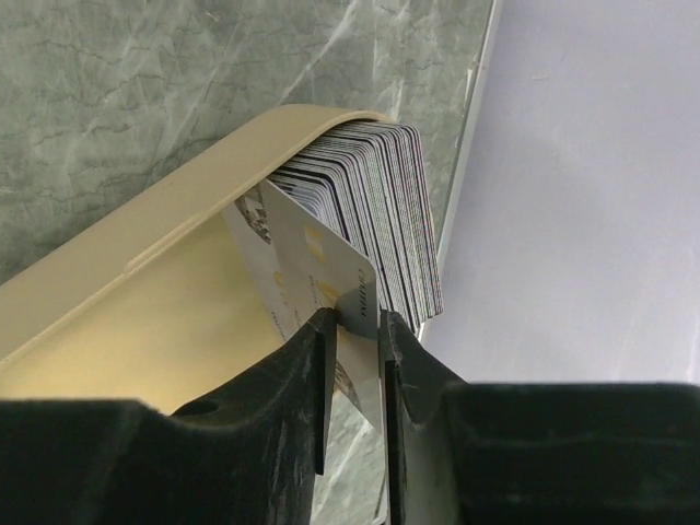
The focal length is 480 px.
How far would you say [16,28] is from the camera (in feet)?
0.408

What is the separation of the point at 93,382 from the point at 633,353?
10.79 inches

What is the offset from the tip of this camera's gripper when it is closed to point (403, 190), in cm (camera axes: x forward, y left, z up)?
(1.6, -1.6, 4.3)

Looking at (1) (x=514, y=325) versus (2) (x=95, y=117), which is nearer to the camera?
(2) (x=95, y=117)

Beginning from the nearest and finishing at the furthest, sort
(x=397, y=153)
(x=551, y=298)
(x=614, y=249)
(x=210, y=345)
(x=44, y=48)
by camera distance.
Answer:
1. (x=44, y=48)
2. (x=397, y=153)
3. (x=210, y=345)
4. (x=614, y=249)
5. (x=551, y=298)

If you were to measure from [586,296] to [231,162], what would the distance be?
0.236m

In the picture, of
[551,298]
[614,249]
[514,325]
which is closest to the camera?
[614,249]

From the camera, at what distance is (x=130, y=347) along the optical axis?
169mm

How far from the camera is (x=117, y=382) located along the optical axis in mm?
170

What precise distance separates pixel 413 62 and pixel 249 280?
0.130 meters

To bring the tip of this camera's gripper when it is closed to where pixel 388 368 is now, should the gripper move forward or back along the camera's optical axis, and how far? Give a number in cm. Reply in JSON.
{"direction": "back", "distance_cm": 5.5}

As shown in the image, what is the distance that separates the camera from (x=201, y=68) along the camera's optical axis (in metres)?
0.159

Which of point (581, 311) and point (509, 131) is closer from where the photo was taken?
point (581, 311)

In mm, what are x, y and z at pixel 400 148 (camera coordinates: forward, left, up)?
(160, -17, 39)

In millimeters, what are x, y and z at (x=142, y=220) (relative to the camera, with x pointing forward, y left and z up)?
(132, 56, 11)

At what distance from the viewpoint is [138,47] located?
145 millimetres

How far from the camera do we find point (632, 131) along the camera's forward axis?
0.259 meters

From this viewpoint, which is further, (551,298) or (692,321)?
(551,298)

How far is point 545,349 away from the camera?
1.011 feet

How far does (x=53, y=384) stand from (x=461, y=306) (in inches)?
10.45

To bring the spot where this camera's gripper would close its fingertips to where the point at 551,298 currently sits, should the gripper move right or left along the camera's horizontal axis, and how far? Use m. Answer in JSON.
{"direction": "right", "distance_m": 0.129}

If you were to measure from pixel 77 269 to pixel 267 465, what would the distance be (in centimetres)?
9.4

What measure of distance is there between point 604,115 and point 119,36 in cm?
25.2

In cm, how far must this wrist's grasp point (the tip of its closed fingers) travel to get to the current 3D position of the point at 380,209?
3.8

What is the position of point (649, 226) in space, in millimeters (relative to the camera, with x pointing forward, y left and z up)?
(257, -169, 20)

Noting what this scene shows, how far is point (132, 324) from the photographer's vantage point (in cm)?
16.7

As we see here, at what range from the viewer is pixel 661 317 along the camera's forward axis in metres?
0.257
